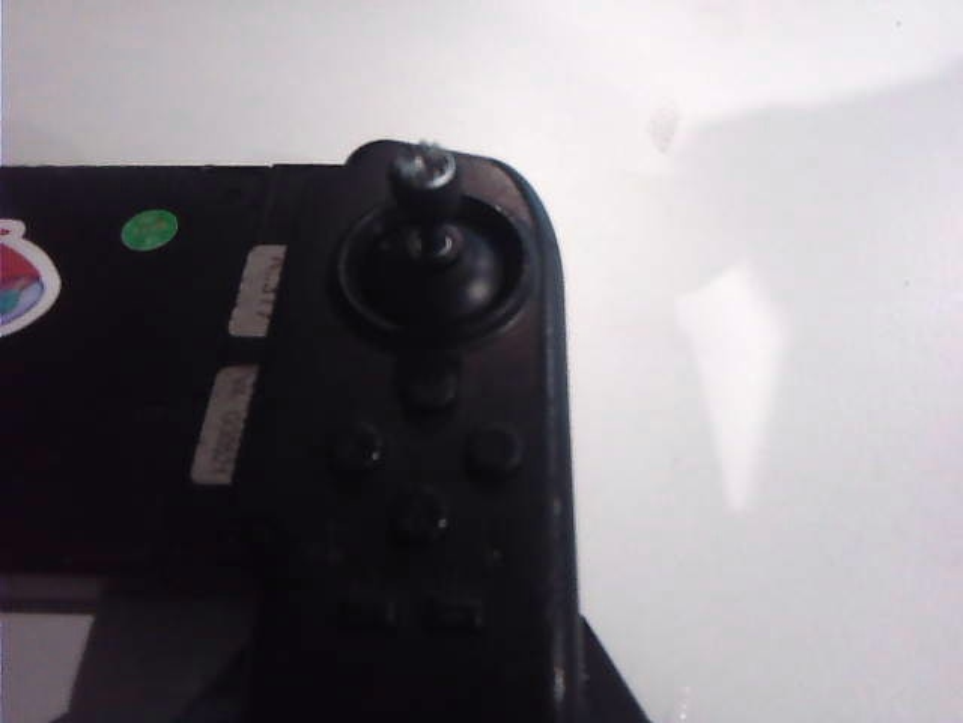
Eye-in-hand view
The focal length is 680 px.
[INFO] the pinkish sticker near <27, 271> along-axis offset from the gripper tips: 4.6 centimeters
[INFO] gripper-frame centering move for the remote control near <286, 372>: left 2.0 centimeters and up 2.9 centimeters
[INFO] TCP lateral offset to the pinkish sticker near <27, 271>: left 7.3 centimeters
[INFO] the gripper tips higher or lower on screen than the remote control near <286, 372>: lower
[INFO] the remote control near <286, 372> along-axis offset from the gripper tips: 1.9 centimeters
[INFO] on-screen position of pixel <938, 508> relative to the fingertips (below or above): above
